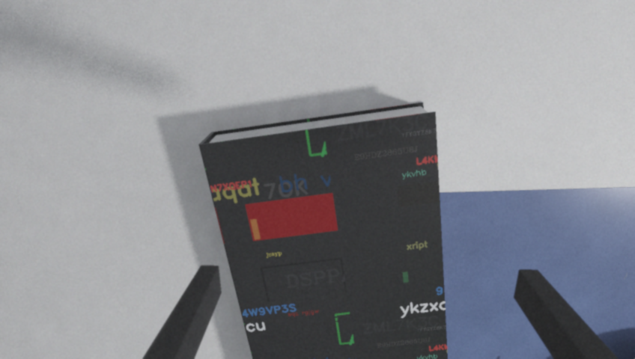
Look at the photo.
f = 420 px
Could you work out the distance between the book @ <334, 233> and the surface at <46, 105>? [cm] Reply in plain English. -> I'd say 17.1 cm.
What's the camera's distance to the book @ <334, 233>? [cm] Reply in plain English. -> Its depth is about 22.3 cm.
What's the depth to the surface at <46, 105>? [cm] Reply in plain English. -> It's 22.9 cm away.
